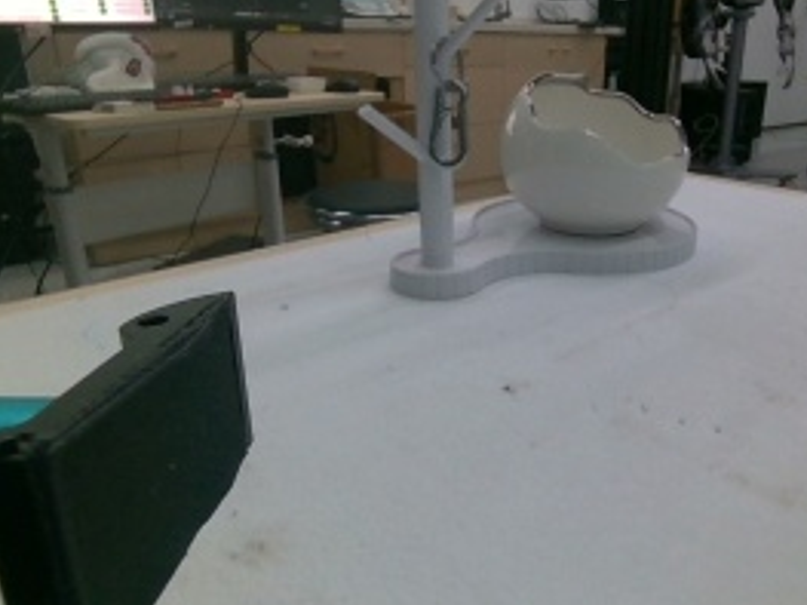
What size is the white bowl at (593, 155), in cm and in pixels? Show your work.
Physical span ≈ 12.2 cm
Edges: (505, 129), (670, 195)
Apparent span = sqrt((670 - 505)^2 + (195 - 129)^2) = 178 px
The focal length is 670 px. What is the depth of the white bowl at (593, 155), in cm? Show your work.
Depth = focal length * physical span / apparent span = 670 * 12.2 / 178 = 45.9 cm
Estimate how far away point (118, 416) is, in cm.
6.2
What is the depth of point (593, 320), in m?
0.366
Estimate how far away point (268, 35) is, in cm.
224.1
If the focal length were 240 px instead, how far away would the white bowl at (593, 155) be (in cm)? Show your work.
Depth = focal length * physical span / apparent span = 240 * 12.2 / 178 = 16.4 cm
